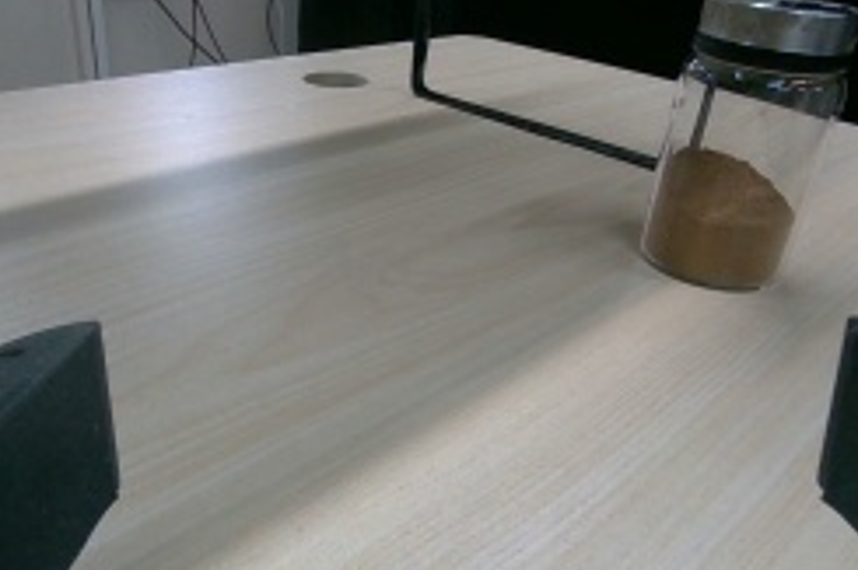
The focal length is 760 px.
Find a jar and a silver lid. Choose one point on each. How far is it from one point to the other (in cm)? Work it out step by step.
Jar: pixel (758, 96), depth ≈ 27.1 cm
Silver lid: pixel (758, 19), depth ≈ 26.0 cm
Difference in the image plane ≈ 2.4 cm
Depth difference = 27.1 - 26.0 = 1.1 cm
Straight-line distance = √(difference in the image plane² + depth difference²) = √(2.4² + 1.1²) = 2.6 cm
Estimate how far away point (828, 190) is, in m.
0.42
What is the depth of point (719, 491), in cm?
20.2
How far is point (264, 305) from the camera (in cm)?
26.9
